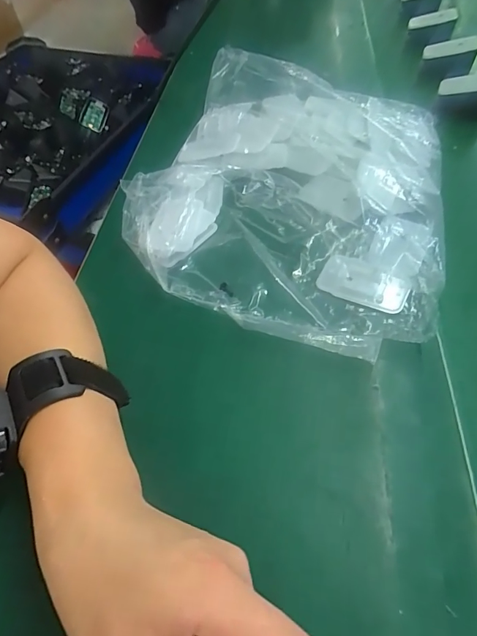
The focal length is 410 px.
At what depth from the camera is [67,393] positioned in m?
0.215

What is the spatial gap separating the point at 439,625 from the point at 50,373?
9.13 inches

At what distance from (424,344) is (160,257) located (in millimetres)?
220

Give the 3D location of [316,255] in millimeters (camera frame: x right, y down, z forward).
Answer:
(68, -54, 348)

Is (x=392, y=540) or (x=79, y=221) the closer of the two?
(x=392, y=540)

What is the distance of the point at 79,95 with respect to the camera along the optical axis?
79.6 cm

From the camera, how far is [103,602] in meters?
0.156

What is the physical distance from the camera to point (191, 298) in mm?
330

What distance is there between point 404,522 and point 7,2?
2.615 m

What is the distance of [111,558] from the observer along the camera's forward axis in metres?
0.163

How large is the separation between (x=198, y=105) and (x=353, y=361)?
0.428 meters

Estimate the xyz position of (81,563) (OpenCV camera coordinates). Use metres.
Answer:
(-0.062, 0.096, 0.164)

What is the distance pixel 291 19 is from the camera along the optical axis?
28.61 inches

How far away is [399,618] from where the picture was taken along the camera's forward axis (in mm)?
208

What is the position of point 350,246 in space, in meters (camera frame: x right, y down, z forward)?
(0.098, -0.064, 0.355)

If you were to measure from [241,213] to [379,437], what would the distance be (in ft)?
0.756

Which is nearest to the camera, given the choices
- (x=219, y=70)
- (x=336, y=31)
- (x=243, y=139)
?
(x=243, y=139)

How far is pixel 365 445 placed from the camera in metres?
0.258

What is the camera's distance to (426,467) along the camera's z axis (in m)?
0.247

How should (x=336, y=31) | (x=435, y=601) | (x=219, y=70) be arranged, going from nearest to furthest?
(x=435, y=601) < (x=219, y=70) < (x=336, y=31)

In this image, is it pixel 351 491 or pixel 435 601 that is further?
pixel 351 491

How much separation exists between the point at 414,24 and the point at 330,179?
0.382 m
